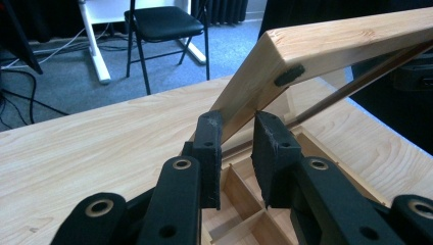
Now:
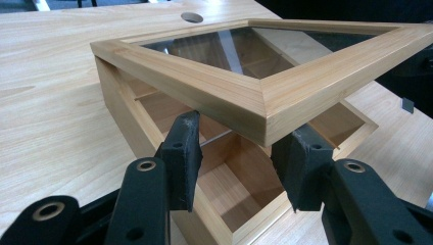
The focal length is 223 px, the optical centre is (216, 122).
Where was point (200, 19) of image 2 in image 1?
hidden
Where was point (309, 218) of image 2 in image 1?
out of view
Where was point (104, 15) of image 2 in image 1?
[162, 103]
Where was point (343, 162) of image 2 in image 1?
on the gripper
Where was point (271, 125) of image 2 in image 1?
moved
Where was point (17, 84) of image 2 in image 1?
[99, 191]
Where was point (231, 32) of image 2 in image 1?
hidden
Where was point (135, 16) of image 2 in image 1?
[188, 101]
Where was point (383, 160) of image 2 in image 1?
out of view
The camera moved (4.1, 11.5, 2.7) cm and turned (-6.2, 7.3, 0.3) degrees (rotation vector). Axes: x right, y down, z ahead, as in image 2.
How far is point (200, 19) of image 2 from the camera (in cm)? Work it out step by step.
Match in image 1: hidden, so can't triangulate
Depth by eye ≈ 50.6 cm
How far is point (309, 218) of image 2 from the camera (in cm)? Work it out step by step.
Match in image 1: out of view, so can't triangulate
Depth by eye ≈ 23.9 cm
